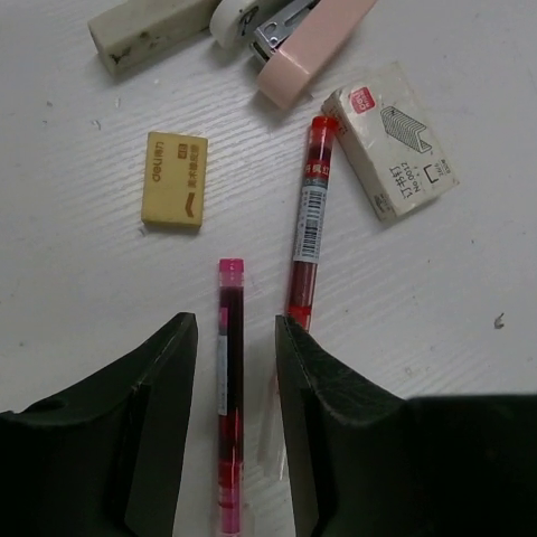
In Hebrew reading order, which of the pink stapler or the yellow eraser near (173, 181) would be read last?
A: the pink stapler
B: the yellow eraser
B
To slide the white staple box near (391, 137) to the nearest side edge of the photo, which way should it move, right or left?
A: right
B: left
A
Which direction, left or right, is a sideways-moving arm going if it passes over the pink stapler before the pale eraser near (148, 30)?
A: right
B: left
B
